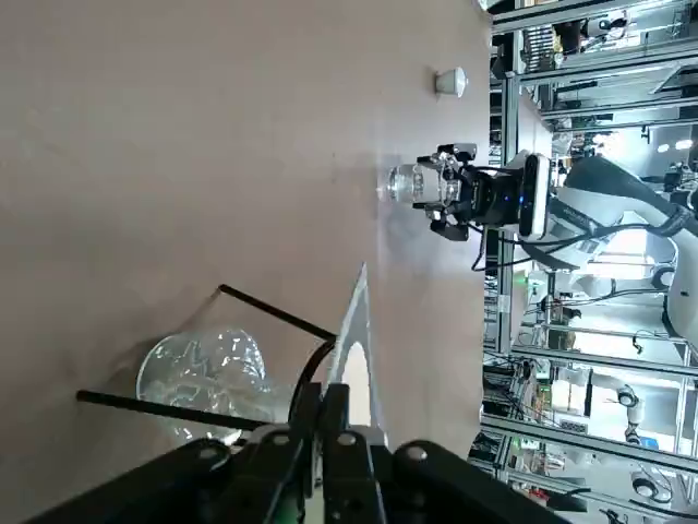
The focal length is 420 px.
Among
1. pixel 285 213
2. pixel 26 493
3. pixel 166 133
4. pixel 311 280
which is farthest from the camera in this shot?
pixel 311 280

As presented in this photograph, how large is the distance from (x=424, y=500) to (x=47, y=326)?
21.0 centimetres

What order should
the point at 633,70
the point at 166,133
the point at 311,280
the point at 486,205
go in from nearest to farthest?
the point at 166,133, the point at 311,280, the point at 486,205, the point at 633,70

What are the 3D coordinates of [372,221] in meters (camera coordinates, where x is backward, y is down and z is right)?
(-0.557, -0.062, 0.028)

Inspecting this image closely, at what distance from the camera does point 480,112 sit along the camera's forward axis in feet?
3.657

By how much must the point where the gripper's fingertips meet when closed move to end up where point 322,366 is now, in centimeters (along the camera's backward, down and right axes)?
(-25.8, 4.5, -2.0)

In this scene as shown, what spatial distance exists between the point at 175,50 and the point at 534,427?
5.515 feet

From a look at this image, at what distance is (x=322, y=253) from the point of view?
1.476ft

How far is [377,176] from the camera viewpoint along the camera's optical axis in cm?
56.3

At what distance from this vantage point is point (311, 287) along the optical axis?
43.4 cm

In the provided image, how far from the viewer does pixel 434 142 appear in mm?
773

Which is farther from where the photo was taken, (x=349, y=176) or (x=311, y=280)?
(x=349, y=176)

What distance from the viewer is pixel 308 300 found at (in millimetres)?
431

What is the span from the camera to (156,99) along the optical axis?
26.2 centimetres

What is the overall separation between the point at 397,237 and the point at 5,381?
19.86 inches

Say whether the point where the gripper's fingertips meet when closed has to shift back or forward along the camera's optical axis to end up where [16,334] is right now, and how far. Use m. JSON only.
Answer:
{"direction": "forward", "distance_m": 0.047}

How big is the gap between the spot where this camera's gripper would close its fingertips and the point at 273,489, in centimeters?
7.3

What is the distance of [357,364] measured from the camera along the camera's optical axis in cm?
21.1

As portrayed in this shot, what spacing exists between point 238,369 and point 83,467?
0.321 ft

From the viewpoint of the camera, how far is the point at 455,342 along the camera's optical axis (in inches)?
39.41

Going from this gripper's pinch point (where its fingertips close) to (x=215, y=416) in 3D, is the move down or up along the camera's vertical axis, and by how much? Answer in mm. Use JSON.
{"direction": "down", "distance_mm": 24}

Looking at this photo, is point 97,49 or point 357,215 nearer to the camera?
point 97,49

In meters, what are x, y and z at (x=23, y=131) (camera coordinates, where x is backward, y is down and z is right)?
(-0.201, -0.065, -0.157)

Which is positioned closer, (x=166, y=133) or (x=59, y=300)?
(x=59, y=300)

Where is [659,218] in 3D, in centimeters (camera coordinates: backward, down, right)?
(-58.1, -6.8, 42.8)

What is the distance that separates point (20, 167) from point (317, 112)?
27.9cm

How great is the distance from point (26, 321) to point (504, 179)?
54.0 cm
